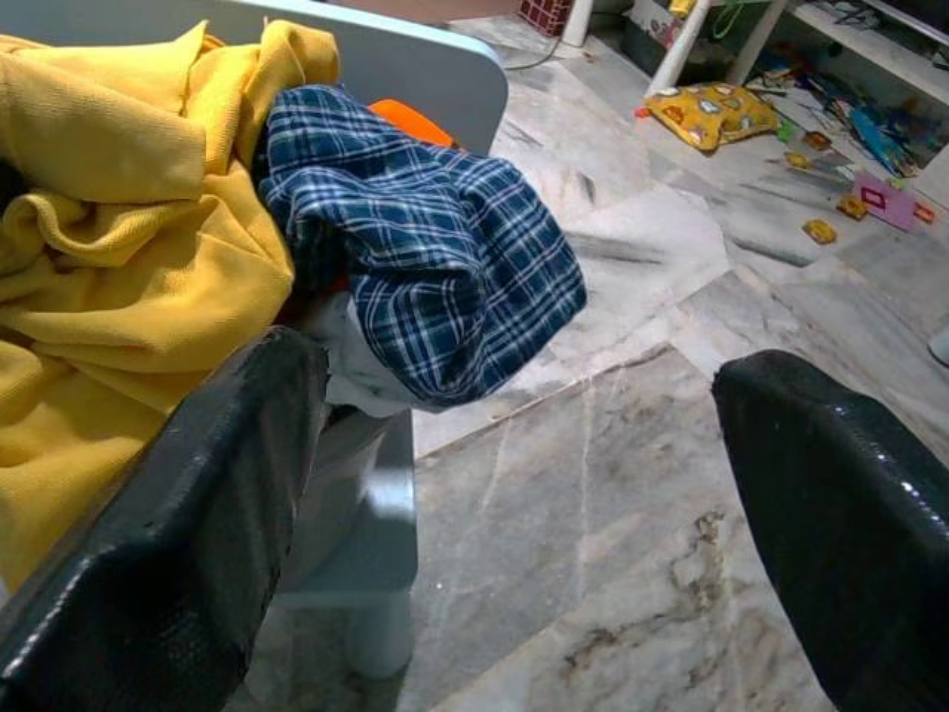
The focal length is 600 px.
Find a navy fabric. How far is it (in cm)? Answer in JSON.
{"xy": [466, 278], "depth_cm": 24.8}
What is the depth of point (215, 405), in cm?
7.0
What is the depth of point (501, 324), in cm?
29.8
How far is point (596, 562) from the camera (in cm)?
87.2
